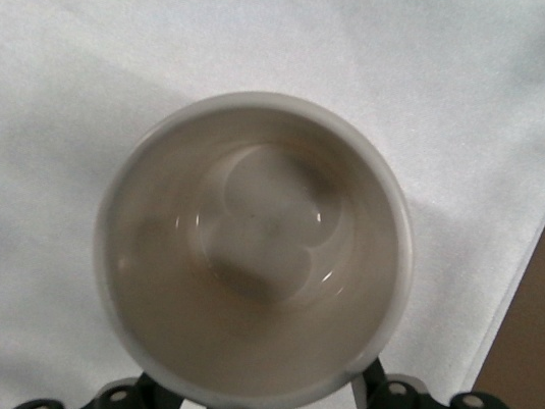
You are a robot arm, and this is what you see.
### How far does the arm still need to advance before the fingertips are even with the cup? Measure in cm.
About 1.4 cm

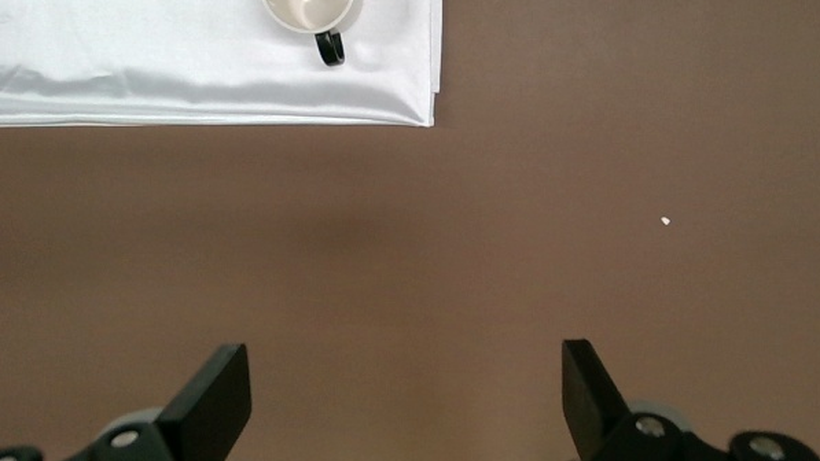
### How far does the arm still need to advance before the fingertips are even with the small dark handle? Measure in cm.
About 41.6 cm

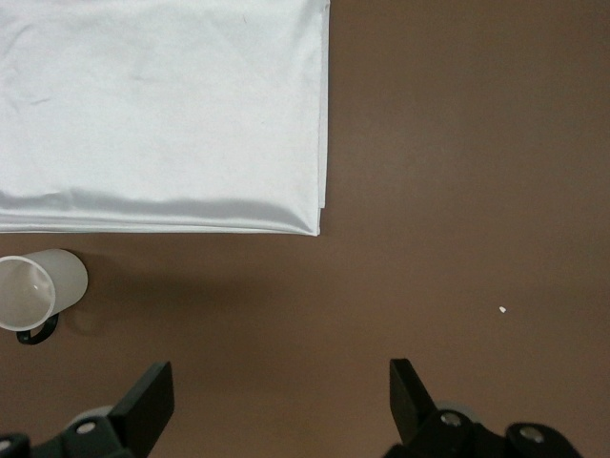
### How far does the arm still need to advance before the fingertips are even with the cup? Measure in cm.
About 30.8 cm

